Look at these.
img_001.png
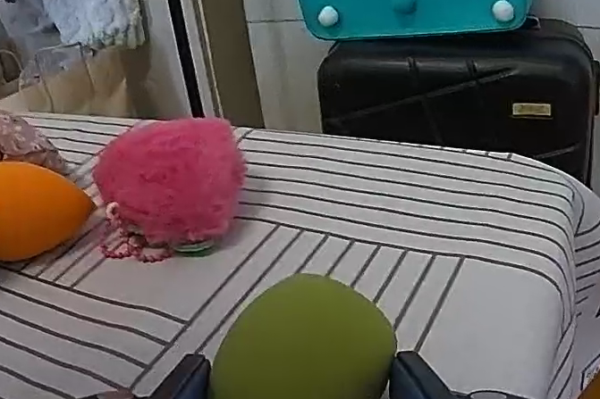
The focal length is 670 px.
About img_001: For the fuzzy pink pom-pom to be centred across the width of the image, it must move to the right.
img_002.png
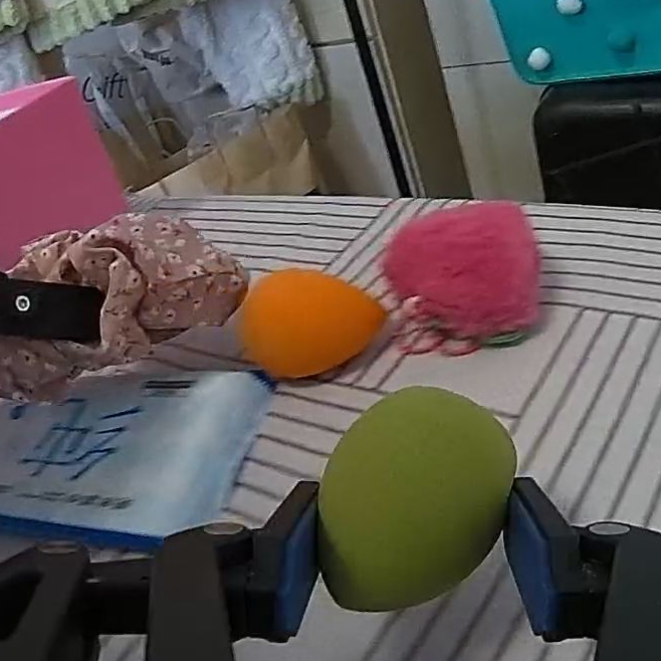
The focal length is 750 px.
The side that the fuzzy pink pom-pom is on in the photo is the right.
